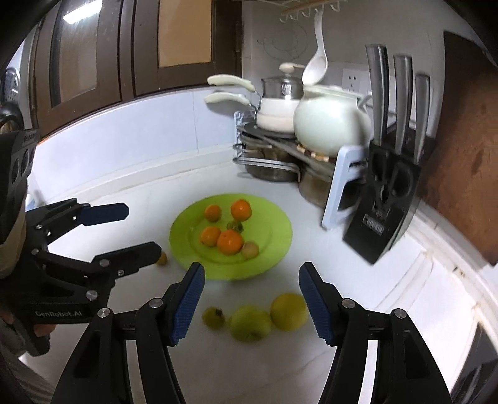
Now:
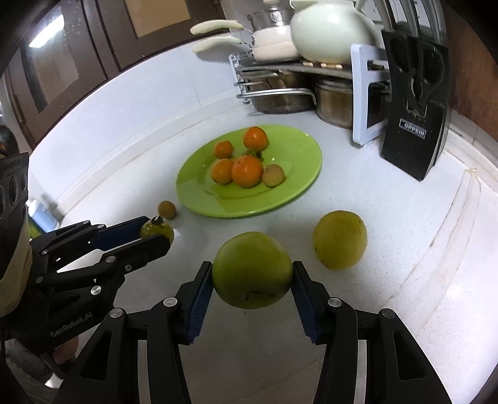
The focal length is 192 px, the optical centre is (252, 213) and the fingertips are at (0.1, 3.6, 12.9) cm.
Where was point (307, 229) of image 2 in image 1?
[269, 297]
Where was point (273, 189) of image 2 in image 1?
[248, 261]
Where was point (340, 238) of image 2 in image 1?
[288, 313]
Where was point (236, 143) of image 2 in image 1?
[224, 209]
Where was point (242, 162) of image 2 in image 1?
[227, 235]
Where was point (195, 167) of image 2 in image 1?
[187, 223]
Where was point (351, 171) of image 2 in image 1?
[315, 251]
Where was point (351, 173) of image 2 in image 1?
[313, 254]
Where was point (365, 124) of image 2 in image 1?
[336, 211]
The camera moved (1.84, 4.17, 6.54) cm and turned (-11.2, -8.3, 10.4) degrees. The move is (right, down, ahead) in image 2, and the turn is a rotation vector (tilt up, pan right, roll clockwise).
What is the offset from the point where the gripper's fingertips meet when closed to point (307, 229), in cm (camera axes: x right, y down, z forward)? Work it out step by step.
Match in image 1: (269, 297)
Lens distortion: too large to triangulate
Estimated depth: about 19.6 cm
Right of the camera: about 5.9 cm
Down from the camera: about 1.6 cm
From the fingertips = (right, down, depth) - fingertips = (5.9, 1.6, 19.6) - (0.1, 3.6, 12.9) = (5.8, -2.0, 6.7) cm
Between the fingers? no
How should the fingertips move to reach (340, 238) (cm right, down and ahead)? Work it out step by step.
Match in image 1: (288, 313)
Lens distortion: too large to triangulate
Estimated depth: about 13.4 cm
Right of the camera: about 6.7 cm
Down from the camera: about 1.9 cm
From the fingertips = (right, down, depth) - fingertips = (6.7, 1.9, 13.4) - (0.1, 3.6, 12.9) = (6.6, -1.7, 0.5) cm
Between the fingers? no
